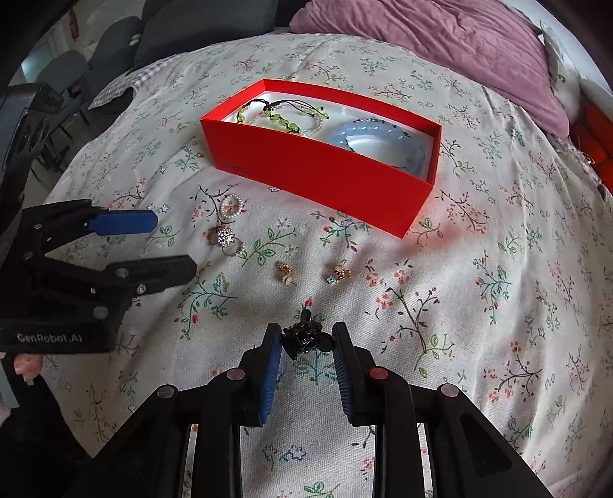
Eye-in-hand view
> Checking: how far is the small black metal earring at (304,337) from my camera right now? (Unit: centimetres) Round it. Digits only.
11
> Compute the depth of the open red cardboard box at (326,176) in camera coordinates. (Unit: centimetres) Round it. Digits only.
15
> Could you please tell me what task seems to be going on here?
Sorting small jewelry, possibly into a box
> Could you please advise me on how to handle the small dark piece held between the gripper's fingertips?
Grip it gently and steadily
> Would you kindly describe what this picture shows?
A black robotic gripper holds a small dark ornament above a floral-patterned cloth, with an open red box and several small pieces of jewelry nearby.
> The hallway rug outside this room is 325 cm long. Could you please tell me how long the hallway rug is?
The hallway rug is 325 cm long.
